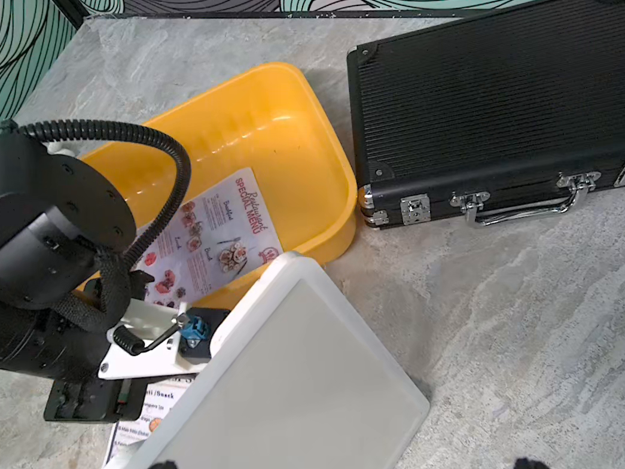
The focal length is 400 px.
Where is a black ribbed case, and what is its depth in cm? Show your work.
Location: (503, 101)
Endpoints: (498, 11), (542, 204)
Size in pixels = sqrt((542 - 498)^2 + (204 - 11)^2) = 198 px
Real size ≈ 20.7 cm
Distance from the camera = focal length * real size / size in pixels = 400 * 20.7 / 198 = 41.8 cm
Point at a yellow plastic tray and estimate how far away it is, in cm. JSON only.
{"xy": [256, 123], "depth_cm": 51.3}
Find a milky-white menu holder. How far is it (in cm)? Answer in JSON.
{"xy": [292, 425], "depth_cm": 23.2}
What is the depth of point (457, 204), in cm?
38.1
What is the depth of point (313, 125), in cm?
47.9
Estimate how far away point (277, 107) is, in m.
0.506
